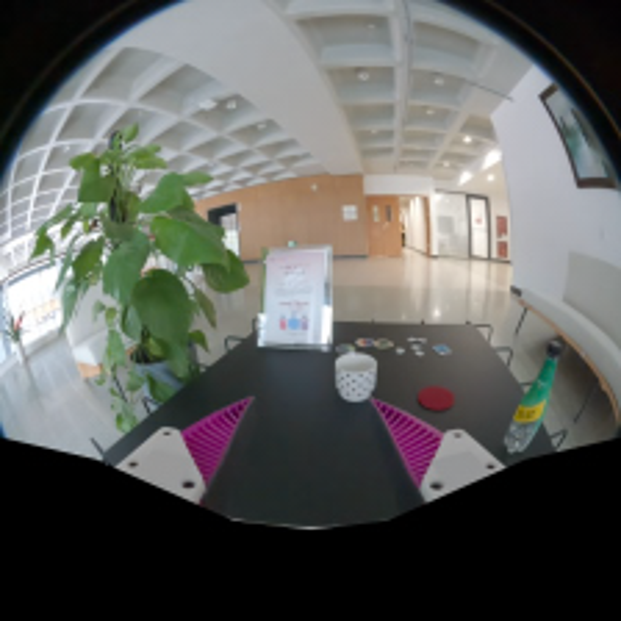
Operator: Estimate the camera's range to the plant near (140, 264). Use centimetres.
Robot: 43.8 cm.
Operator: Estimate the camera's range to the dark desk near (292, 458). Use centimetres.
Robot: 35.0 cm, roughly.
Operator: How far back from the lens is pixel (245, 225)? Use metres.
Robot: Pixel (245, 225) sits about 7.506 m away.
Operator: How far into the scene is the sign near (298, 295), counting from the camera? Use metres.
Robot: 0.779 m from the camera.
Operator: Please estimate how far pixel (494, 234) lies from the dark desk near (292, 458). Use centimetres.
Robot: Around 771.4 cm.
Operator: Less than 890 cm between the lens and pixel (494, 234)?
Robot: yep
